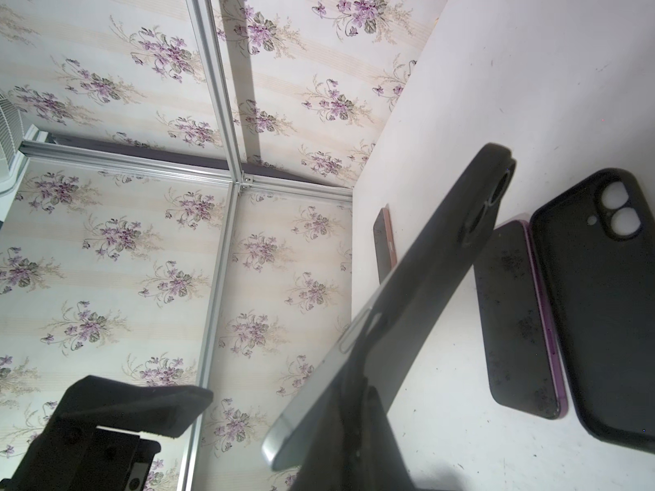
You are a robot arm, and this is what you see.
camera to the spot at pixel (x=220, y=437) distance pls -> The depth is 72.9 centimetres.
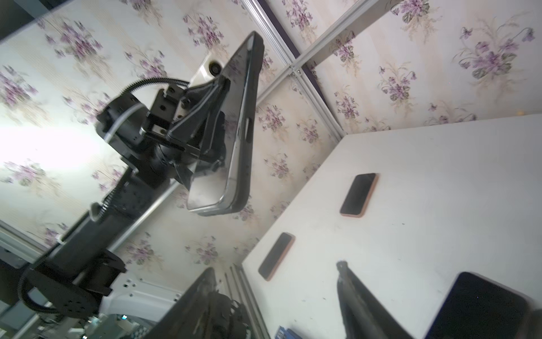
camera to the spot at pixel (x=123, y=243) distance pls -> The depth is 64.6 centimetres.
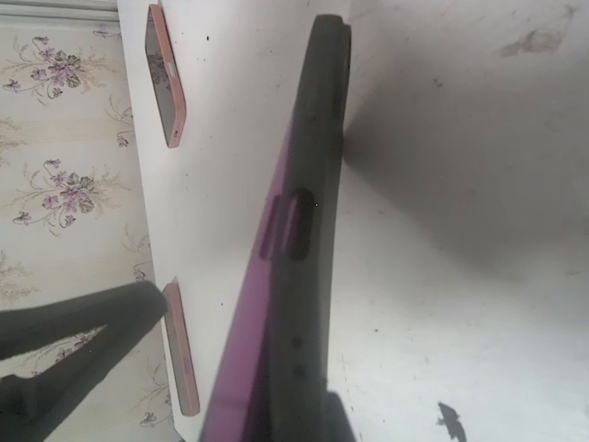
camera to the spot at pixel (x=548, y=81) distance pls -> The depth is 11.4 centimetres.
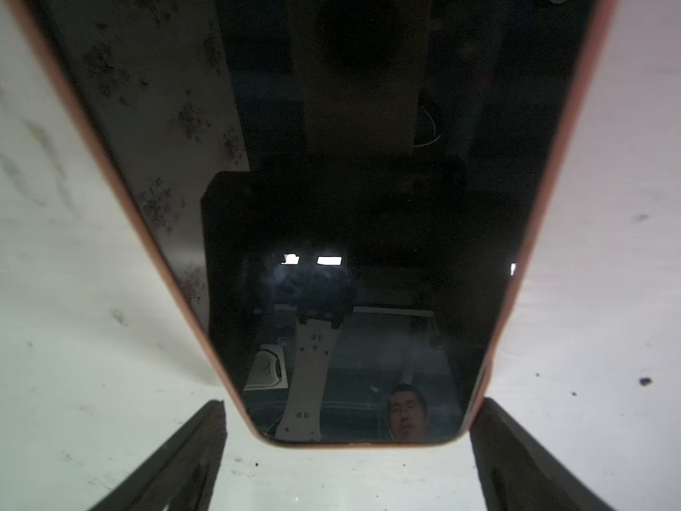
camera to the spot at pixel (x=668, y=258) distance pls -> The depth is 6.5 centimetres.
